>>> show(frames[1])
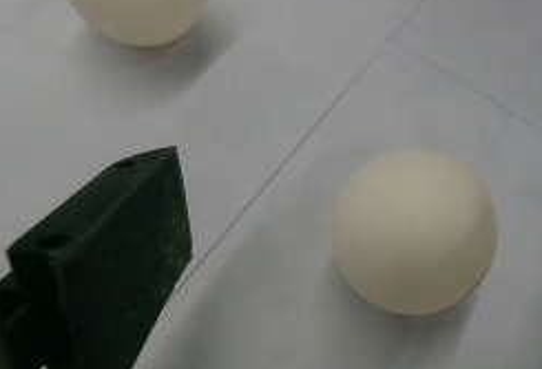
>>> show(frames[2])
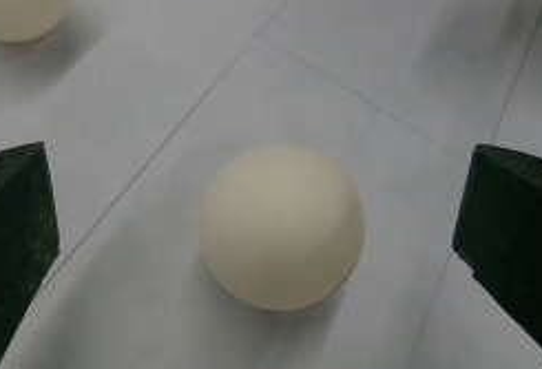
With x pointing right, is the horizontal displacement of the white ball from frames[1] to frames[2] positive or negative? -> negative
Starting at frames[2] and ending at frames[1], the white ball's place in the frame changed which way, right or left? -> right
